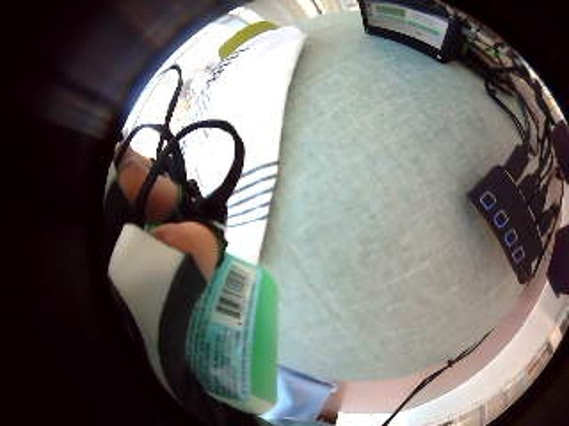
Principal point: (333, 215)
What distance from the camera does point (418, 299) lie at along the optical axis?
0.103m

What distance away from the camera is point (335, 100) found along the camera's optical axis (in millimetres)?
110

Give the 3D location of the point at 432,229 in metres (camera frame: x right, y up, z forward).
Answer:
(0.079, -0.012, 0.098)

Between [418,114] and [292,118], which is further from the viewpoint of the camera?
[292,118]

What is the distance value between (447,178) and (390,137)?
0.186ft

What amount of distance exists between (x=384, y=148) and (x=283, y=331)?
249mm

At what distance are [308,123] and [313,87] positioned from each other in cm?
4.8

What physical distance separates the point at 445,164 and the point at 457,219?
1.80 inches

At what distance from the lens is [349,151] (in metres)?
0.112

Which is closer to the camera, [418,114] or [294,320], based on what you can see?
[418,114]

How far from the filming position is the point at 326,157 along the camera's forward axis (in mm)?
117

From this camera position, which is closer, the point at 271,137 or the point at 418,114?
the point at 418,114

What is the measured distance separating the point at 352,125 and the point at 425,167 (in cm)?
6.9

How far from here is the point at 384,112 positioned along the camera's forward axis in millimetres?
99

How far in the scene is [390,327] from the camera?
4.42 inches

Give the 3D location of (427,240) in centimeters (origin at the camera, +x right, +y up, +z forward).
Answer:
(7.5, -2.1, 10.0)

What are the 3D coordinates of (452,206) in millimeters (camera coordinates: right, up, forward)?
(95, 6, 91)

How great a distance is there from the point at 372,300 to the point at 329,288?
42mm

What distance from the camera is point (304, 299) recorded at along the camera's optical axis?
0.137 meters

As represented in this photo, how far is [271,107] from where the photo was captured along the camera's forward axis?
0.378 feet

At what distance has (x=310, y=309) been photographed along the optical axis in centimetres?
13.6
